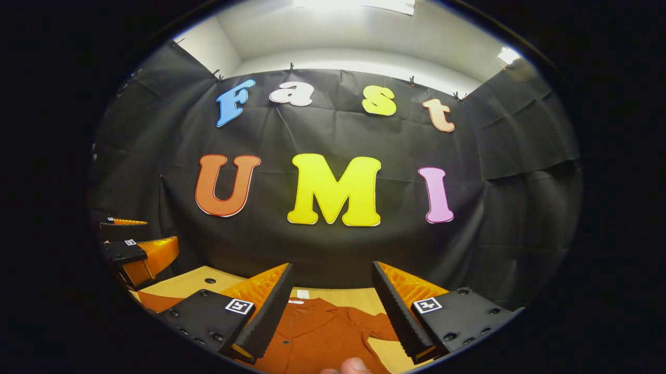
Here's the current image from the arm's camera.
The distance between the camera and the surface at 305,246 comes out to sixty-one centimetres.
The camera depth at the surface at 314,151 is sixty-eight centimetres.
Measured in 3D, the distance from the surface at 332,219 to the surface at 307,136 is forty-two centimetres.
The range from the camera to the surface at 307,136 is seventy centimetres.
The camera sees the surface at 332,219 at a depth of sixty-three centimetres.
